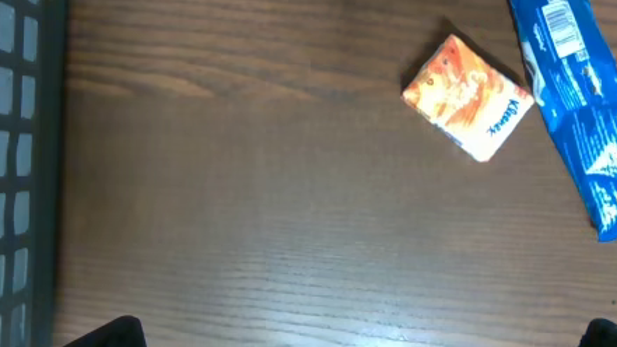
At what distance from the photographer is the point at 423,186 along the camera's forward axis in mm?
327

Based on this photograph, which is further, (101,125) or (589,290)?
(101,125)

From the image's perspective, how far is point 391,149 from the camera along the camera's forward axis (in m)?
0.330

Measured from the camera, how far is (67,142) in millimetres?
360

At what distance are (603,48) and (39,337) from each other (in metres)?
0.433

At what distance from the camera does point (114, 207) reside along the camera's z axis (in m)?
0.357

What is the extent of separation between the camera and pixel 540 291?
12.43 inches

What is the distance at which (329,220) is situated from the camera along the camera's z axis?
0.336 m

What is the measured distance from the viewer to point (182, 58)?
0.349 m

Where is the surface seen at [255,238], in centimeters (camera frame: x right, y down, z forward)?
(-3.8, 4.9, 34.3)

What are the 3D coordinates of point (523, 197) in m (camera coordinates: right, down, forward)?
(0.158, 0.018, 0.317)

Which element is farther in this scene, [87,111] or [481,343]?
[87,111]

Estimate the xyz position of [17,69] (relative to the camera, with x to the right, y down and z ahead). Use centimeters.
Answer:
(-17.4, -6.3, 29.4)

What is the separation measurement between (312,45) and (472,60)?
4.54 inches

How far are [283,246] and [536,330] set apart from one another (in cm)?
19.8

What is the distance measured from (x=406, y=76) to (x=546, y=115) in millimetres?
102

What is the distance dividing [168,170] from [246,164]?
5.9 cm

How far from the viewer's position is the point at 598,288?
310mm

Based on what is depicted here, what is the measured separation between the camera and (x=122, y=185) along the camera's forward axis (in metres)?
0.356

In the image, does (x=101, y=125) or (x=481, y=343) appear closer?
(x=481, y=343)

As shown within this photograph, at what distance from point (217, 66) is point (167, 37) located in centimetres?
4.4
